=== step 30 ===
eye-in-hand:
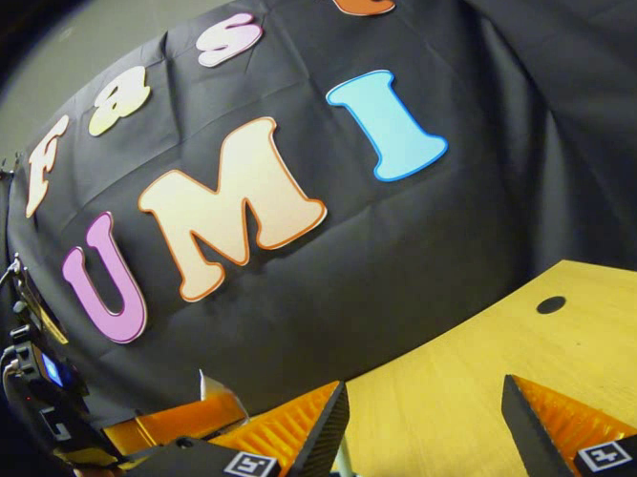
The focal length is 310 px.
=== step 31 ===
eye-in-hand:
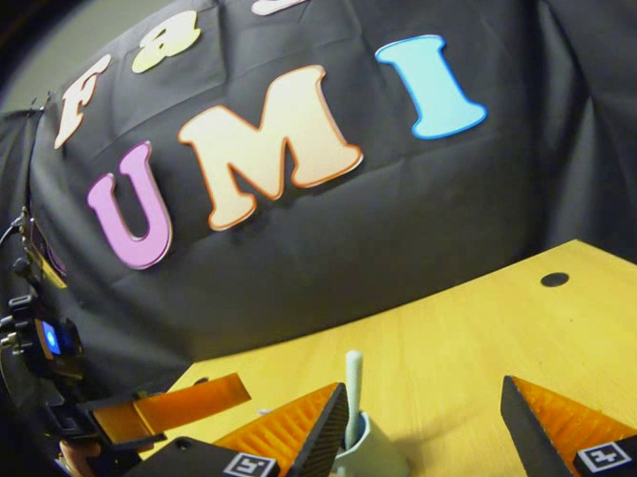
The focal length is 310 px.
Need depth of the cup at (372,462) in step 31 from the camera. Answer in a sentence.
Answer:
From the lens, the cup at (372,462) in step 31 is about 0.17 m away.
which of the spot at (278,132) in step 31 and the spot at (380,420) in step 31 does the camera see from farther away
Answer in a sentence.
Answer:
Between the spot at (278,132) in step 31 and the spot at (380,420) in step 31, the object deeper in the scene is the spot at (278,132) in step 31.
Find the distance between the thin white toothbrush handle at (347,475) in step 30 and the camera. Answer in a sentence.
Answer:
Looking through the camera, the thin white toothbrush handle at (347,475) in step 30 is about 0.16 m away.
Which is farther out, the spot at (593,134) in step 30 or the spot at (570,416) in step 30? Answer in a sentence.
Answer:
Given the spot at (593,134) in step 30 and the spot at (570,416) in step 30, the farther one from the lens is the spot at (593,134) in step 30.
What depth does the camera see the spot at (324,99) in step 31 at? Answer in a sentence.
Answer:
Along the camera's viewing axis, the spot at (324,99) in step 31 is 0.60 m out.
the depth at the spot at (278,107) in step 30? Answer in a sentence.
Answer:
In camera coordinates, the spot at (278,107) in step 30 has a depth of 0.63 m.
